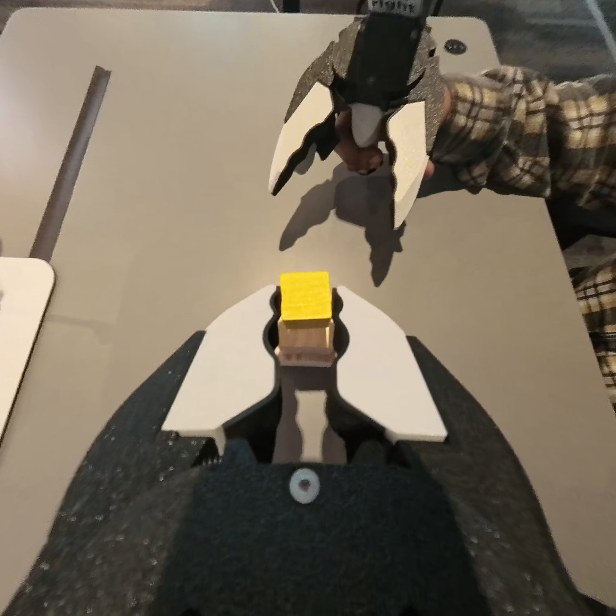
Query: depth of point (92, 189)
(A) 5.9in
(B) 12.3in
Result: B
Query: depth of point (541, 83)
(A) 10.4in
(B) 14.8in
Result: A
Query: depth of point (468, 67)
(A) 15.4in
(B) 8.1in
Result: A
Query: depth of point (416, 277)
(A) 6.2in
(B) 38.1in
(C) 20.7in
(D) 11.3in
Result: D
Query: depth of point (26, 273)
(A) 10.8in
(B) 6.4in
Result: A
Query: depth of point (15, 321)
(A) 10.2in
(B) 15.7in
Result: A
